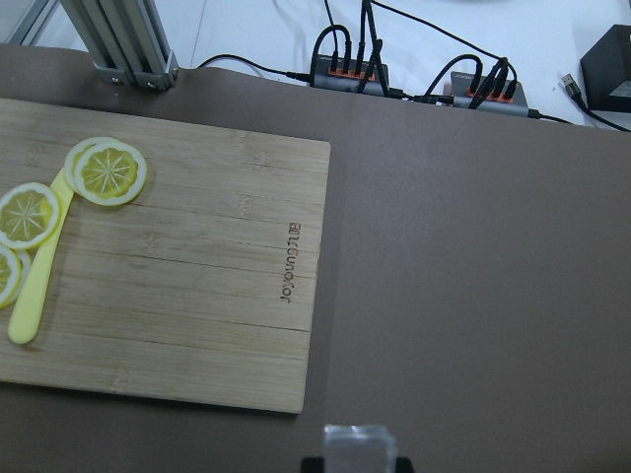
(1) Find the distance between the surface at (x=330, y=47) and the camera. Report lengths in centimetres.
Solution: That's 58.6 cm.
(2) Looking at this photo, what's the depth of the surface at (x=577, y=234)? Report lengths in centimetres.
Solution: I'd say 43.8 cm.
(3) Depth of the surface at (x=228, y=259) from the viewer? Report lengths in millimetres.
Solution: Estimated at 388 mm.
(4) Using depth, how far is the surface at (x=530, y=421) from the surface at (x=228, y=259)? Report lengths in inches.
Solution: Best guess: 11.4 in.
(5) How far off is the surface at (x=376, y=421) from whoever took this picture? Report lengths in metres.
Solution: 0.375 m or so.
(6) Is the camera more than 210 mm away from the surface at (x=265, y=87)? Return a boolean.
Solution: true
